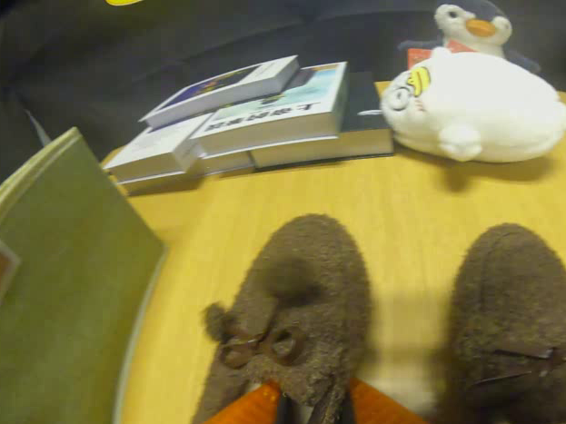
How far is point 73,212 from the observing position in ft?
0.625

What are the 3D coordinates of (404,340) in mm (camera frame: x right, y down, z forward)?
(75, 89, 156)

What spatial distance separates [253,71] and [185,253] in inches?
13.67

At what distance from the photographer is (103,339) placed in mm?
190

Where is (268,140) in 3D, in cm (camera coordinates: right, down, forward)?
(-1.6, -8.8, 30.9)

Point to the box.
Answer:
(43, 309)

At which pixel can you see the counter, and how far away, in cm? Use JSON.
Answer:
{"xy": [415, 200], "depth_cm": 24.0}

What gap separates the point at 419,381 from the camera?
13.2 cm

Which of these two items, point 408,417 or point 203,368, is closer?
point 408,417

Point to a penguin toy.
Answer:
(474, 23)

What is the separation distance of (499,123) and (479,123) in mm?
19

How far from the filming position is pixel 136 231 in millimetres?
263

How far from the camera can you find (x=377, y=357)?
0.154 meters

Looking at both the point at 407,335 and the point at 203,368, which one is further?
the point at 203,368

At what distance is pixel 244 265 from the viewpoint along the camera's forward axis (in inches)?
9.85

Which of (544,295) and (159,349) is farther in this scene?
(159,349)

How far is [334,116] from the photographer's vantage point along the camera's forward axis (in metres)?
0.282

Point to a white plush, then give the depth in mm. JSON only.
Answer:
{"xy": [474, 109], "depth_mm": 203}

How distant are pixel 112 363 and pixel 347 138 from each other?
0.327m

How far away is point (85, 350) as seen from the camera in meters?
0.169

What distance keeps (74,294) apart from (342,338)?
196mm
